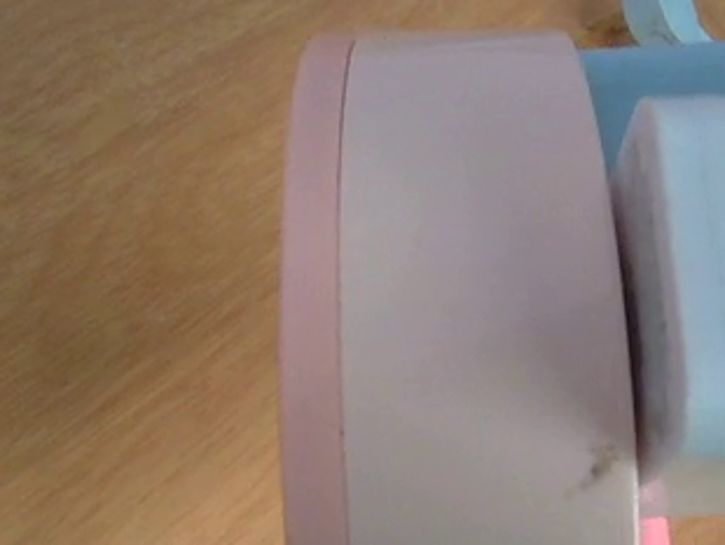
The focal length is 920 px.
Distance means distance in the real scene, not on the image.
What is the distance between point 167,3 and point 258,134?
0.046m

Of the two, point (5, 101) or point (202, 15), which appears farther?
point (202, 15)

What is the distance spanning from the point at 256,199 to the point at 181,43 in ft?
0.170

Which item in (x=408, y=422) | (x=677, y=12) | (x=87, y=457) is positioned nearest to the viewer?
(x=408, y=422)

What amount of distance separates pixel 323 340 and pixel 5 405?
0.601 ft

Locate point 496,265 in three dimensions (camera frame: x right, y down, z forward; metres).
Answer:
(0.011, -0.001, 0.073)

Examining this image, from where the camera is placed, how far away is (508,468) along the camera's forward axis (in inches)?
2.70

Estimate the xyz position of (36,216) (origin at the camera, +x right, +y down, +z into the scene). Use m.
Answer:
(-0.083, -0.014, 0.254)

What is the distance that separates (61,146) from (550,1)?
0.204 m

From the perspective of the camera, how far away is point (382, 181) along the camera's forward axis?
0.079 meters

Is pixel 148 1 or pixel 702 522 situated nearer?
pixel 148 1

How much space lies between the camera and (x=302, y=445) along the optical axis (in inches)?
2.82

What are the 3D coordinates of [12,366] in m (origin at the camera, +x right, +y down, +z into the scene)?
(-0.085, 0.024, 0.238)

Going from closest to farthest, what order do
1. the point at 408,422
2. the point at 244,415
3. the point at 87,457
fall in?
1. the point at 408,422
2. the point at 87,457
3. the point at 244,415

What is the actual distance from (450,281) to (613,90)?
0.049 metres

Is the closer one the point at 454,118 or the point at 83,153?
the point at 454,118

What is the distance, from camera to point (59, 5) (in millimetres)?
278

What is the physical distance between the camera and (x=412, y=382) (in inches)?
2.79

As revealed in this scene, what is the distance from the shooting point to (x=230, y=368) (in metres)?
0.261

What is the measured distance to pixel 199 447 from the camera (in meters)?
0.250

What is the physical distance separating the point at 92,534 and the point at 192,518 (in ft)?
0.081

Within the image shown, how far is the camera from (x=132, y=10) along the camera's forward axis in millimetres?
288

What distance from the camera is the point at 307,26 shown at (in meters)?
0.314
